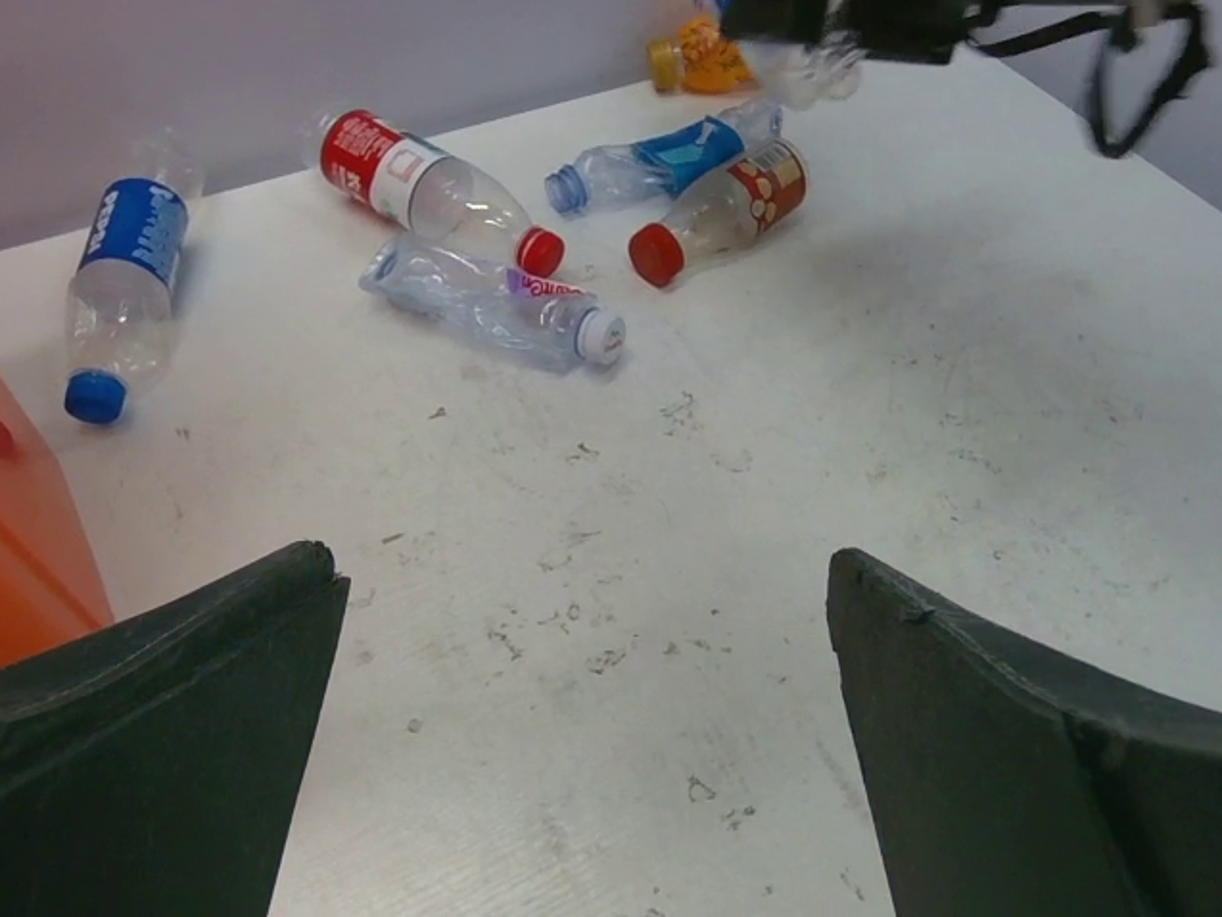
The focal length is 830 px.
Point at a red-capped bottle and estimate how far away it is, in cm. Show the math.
Location: (382, 164)
Endpoints: (413, 232), (453, 156)
Apparent span = sqrt((453 - 413)**2 + (232 - 156)**2) = 86 px
True span ~ 6.0 cm
Depth = focal length * true span / apparent span = 830 * 6.0 / 86 = 57.9 cm
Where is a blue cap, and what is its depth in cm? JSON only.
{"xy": [94, 394], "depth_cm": 48.1}
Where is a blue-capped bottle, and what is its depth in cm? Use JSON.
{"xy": [117, 321], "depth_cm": 51.9}
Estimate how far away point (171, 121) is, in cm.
59.6
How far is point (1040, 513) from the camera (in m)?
0.50
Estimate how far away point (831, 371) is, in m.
0.56
